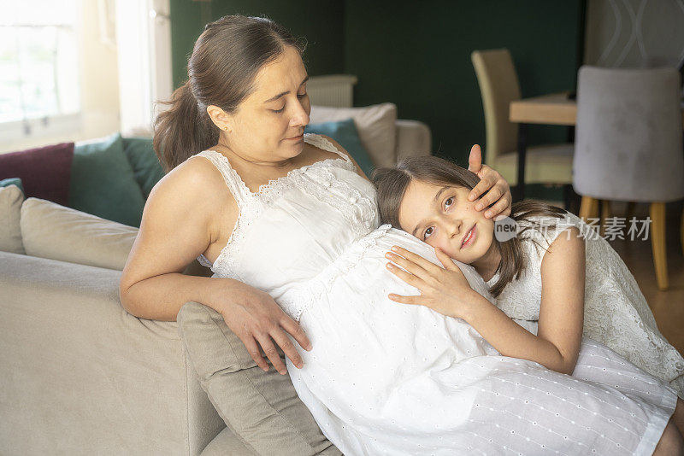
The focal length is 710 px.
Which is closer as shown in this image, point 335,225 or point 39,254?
point 335,225

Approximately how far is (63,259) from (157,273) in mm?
432

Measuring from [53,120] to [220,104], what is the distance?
7.48ft

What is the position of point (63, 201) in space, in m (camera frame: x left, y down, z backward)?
(0.85, -0.08, -2.20)

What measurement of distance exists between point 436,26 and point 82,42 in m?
2.83

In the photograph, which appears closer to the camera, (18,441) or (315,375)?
(315,375)

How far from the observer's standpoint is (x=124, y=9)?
3.30 meters

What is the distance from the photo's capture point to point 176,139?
5.27ft

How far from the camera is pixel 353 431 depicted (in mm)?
1296

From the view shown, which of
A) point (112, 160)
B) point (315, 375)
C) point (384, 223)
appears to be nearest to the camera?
point (315, 375)

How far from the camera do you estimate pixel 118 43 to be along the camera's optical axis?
336 centimetres

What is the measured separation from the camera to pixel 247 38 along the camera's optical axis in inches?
54.2

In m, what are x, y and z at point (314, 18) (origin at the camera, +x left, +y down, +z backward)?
(0.20, -1.48, -5.05)

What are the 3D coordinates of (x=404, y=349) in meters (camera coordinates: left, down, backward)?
(-0.11, 0.21, -1.23)

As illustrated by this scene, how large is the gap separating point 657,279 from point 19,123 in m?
3.11

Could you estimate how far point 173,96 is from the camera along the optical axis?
1.62 m

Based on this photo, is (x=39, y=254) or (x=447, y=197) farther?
(x=39, y=254)

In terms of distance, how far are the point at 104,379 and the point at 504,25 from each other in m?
4.40

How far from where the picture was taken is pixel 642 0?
16.0ft

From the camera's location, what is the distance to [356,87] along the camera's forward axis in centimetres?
561

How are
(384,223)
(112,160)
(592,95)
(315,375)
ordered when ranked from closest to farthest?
(315,375)
(384,223)
(112,160)
(592,95)

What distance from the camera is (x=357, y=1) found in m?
5.45

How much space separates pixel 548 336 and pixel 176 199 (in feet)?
2.39
